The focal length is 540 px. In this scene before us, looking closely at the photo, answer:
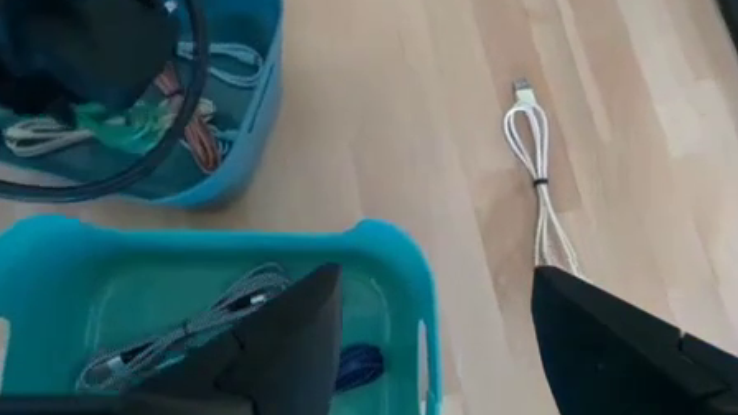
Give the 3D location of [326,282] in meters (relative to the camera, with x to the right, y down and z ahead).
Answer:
(-0.007, 0.013, 0.095)

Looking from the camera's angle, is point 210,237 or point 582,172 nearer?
point 210,237

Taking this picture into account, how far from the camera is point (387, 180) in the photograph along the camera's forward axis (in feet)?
1.496

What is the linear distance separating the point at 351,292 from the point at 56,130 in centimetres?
28.4

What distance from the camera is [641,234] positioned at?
0.447 m

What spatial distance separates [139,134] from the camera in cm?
44.0

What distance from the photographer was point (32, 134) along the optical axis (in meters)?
0.460

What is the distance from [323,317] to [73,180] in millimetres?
441

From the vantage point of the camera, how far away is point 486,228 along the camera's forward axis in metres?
0.447

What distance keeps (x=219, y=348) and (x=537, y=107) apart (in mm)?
445

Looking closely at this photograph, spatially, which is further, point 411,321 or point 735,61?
point 735,61

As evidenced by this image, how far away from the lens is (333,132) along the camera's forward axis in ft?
1.527

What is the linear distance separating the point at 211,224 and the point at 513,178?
0.257 metres

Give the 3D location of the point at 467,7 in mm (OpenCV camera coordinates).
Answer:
(92, -188, 494)

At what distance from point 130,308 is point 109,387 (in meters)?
0.060

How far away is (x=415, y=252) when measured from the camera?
33.7cm

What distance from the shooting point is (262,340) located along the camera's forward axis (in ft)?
0.236

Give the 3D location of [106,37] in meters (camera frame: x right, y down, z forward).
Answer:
(-0.116, -0.076, 0.241)

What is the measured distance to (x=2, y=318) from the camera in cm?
38.0

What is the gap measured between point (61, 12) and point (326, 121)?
0.253 m

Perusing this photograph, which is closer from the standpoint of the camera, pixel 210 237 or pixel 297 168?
pixel 210 237
